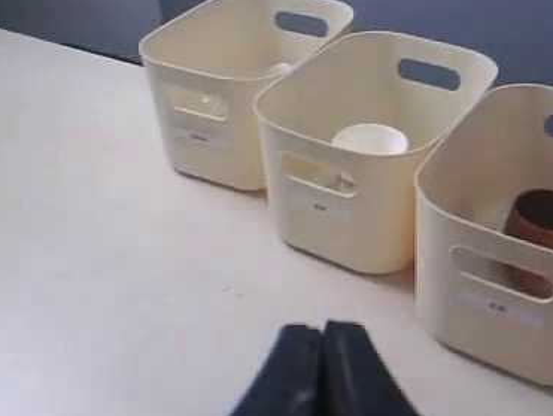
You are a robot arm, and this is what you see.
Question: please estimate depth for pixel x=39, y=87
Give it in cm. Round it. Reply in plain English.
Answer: Measured from the camera, pixel x=39, y=87 is 103 cm away.

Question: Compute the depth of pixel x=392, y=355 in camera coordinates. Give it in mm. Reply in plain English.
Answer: In camera coordinates, pixel x=392, y=355 has a depth of 605 mm.

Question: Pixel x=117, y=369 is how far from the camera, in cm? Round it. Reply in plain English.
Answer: Seen from the camera, pixel x=117, y=369 lies at a depth of 61 cm.

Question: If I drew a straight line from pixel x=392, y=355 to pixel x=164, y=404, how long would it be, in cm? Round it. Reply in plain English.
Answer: The direct distance between pixel x=392, y=355 and pixel x=164, y=404 works out to 18 cm.

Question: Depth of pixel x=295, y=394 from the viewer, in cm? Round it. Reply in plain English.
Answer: Pixel x=295, y=394 sits 9 cm from the camera.

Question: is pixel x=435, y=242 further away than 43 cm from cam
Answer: Yes.

